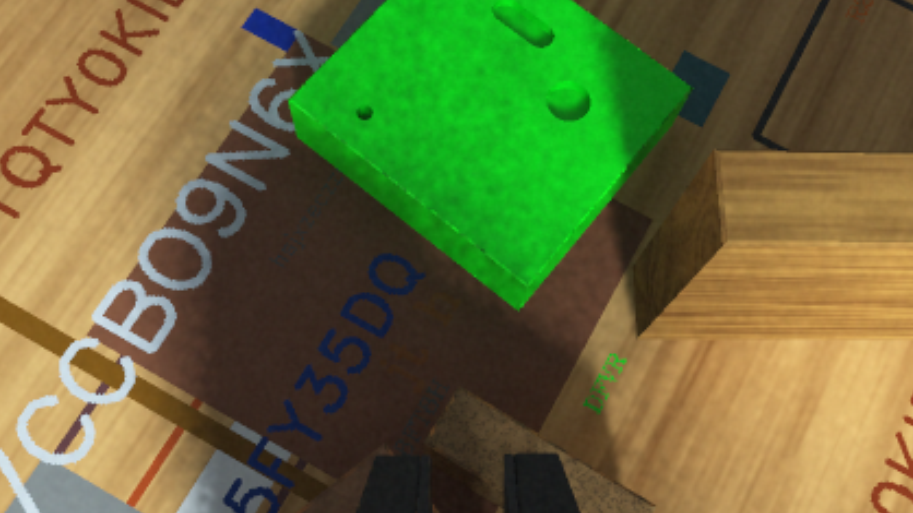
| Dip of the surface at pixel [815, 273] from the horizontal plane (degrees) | 90° |
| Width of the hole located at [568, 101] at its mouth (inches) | 0.4 inches |
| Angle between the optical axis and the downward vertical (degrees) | 18° |
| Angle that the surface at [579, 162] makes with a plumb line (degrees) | 90° |
